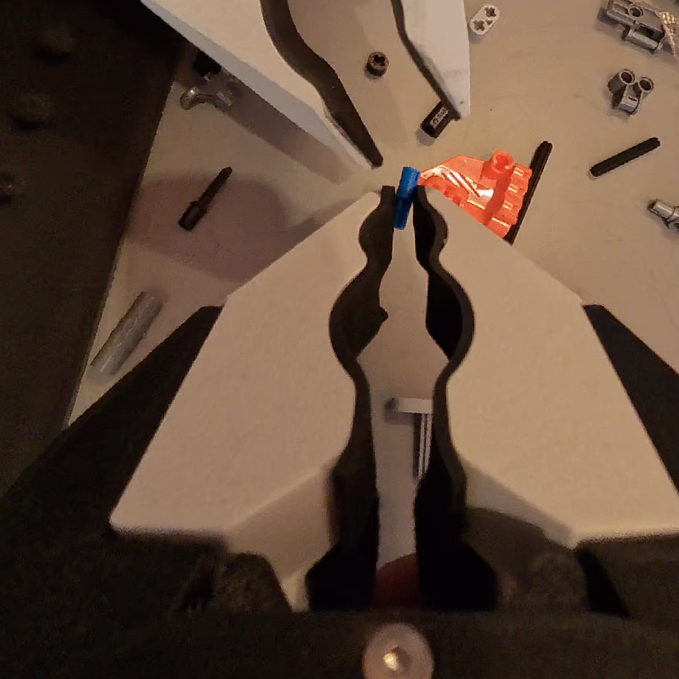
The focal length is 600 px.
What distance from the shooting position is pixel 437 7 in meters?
0.12

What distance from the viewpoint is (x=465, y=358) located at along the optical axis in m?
0.09

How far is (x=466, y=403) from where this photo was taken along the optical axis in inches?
3.09

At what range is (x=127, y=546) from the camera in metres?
0.07

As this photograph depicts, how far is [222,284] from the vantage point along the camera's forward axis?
0.610ft

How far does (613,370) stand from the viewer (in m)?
0.08

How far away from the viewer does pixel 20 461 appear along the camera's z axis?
16.2cm

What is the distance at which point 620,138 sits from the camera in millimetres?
207

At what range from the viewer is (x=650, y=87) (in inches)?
8.02

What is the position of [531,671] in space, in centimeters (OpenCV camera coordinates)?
(1.6, 2.7, 5.2)
